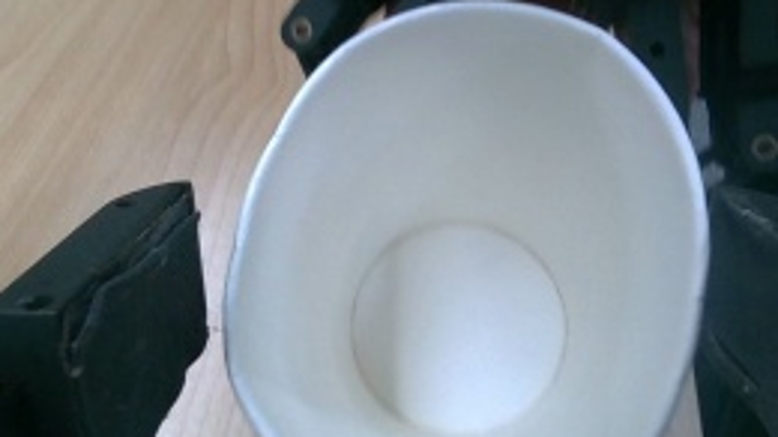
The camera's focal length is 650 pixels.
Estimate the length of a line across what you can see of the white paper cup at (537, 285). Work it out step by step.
Actual size ≈ 6.7 cm
Endpoints: (241, 230), (699, 316)
Size in pixels = √((699 - 241)² + (316 - 230)²) = 466 px
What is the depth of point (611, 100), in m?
0.103
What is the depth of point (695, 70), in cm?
14.5
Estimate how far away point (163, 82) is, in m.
0.321
